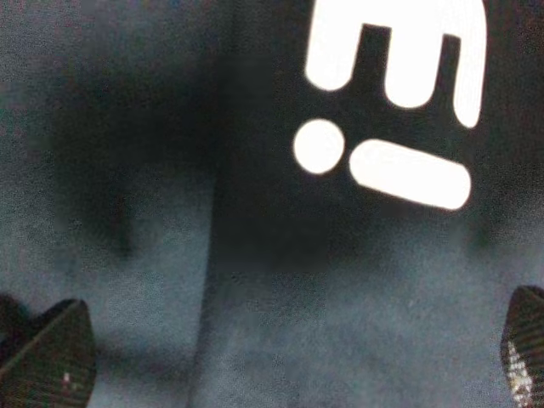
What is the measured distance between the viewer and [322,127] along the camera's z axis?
5.88 inches

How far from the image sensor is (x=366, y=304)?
0.164m

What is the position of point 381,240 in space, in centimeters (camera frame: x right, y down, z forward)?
(3.4, 1.2, 16.0)

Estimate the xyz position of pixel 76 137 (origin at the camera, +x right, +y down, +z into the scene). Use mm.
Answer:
(-55, -18, 146)

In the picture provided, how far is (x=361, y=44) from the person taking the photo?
0.145m

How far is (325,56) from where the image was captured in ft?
0.475

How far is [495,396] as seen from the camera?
0.175 metres

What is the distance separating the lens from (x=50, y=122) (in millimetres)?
145

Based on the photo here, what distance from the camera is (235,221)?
15.5 centimetres

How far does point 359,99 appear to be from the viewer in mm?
148

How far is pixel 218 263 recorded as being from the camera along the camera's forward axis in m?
0.158

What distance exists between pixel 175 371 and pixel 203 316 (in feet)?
0.067

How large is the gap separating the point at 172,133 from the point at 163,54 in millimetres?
22

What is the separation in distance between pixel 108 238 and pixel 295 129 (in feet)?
0.209

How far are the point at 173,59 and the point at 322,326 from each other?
9.3cm

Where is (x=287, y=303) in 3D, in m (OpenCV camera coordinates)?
(0.005, 0.032, 0.162)

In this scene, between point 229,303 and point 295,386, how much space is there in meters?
0.036

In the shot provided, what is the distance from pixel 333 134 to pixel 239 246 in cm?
4.4
